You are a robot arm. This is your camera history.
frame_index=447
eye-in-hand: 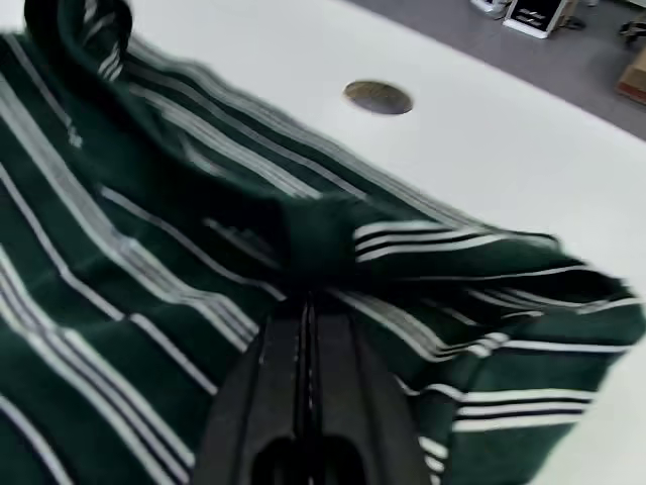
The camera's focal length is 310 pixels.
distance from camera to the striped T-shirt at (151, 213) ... 0.11 metres
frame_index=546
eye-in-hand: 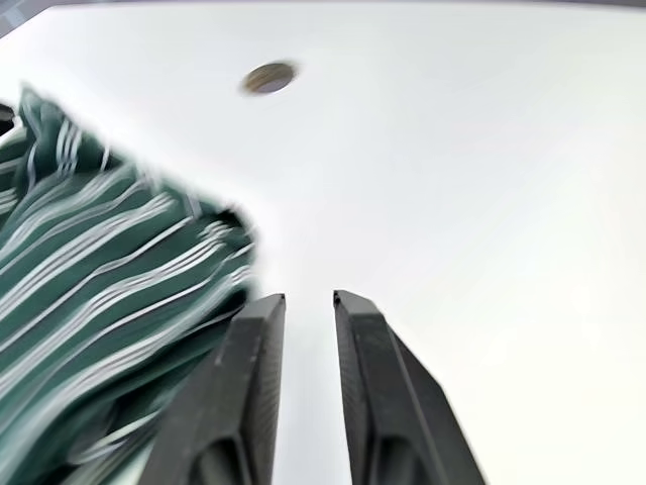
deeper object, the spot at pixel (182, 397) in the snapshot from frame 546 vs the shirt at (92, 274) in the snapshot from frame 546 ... the shirt at (92, 274) in the snapshot from frame 546
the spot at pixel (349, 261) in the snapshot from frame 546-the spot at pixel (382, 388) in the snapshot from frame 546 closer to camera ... the spot at pixel (382, 388) in the snapshot from frame 546
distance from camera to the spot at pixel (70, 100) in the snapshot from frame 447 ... 0.12 metres
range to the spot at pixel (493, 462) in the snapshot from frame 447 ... 0.08 metres
